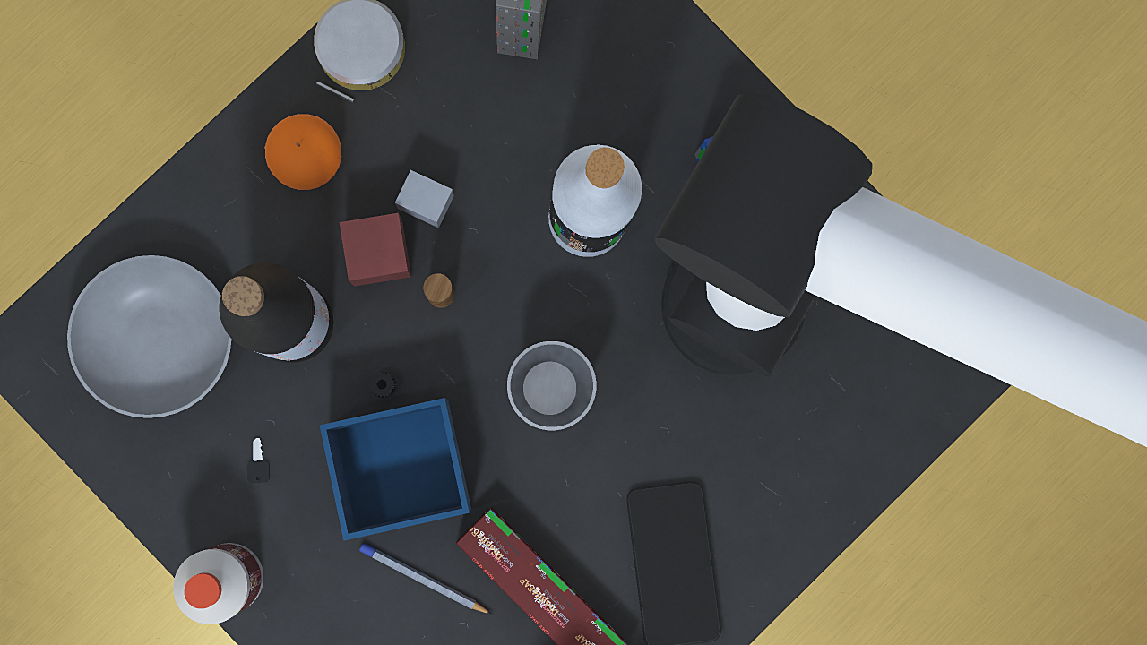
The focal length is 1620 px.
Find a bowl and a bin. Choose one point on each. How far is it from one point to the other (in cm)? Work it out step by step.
Bowl: at (148, 337), depth: about 154.3 cm
Bin: at (395, 468), depth: about 154.4 cm
Difference across the image: about 26.7 cm
Depth difference = 154.4 - 154.3 = 0.1 cm
Total distance = sqrt(difference across the image^2 + depth difference^2) = sqrt(26.7^2 + 0.1^2) = 26.7 cm
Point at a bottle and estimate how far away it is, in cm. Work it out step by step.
Pixel: (218, 583)
Edges: (202, 551), (234, 614)
Span in pixels = sqrt((234 - 202)^2 + (614 - 551)^2) = 71 px
Actual span: about 6.3 cm
Distance = focal length * actual span / span in pixels = 1620 * 6.3 / 71 = 143.7 cm
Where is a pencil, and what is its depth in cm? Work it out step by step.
Pixel: (422, 578)
Edges: (361, 546), (491, 614)
Span in pixels = sqrt((491 - 361)^2 + (614 - 546)^2) = 147 px
Actual span: about 13.9 cm
Distance = focal length * actual span / span in pixels = 1620 * 13.9 / 147 = 153.2 cm
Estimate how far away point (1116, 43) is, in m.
2.52
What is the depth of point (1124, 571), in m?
2.46
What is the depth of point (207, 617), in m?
1.43
